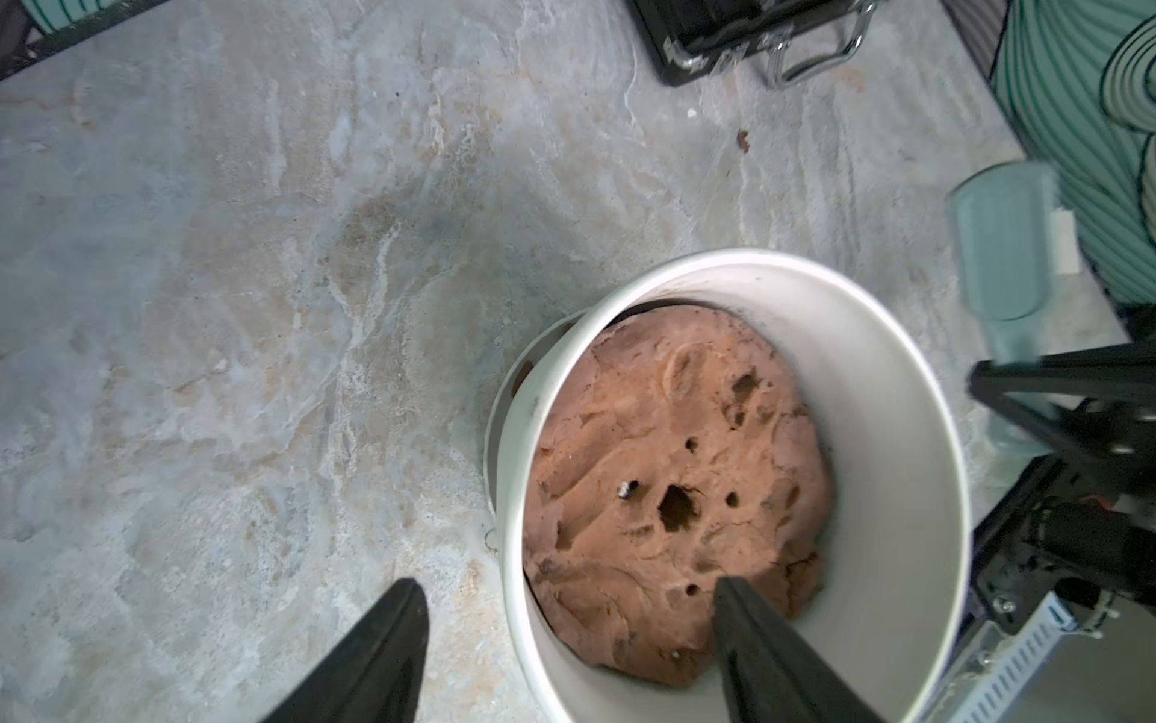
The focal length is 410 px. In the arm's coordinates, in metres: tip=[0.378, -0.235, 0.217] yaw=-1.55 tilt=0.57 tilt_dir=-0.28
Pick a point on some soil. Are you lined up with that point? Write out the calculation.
Soil: pixel (675, 476)
Where the gripper would land: (534, 495)
Gap right in the image: about 0.071 m
Gap up in the image: about 0.006 m
Image right, in the arm's axes = (cos(yaw), sin(yaw)) = (cos(-1.55), sin(-1.55)) = (0.021, -1.000)
Image up, in the arm's axes = (-sin(yaw), cos(yaw)) = (1.000, 0.021)
Move = gap right * image right + gap up * image up = 0.071 * (0.021, -1.000) + 0.006 * (1.000, 0.021) = (0.007, -0.071) m
Goal = tip + move = (0.378, -0.235) + (0.007, -0.071) = (0.385, -0.306) m
Length of the move = sqrt(0.007^2 + (-0.071)^2) = 0.071 m
Lined up (within 0.02 m)? 0.071 >= 0.02, so no
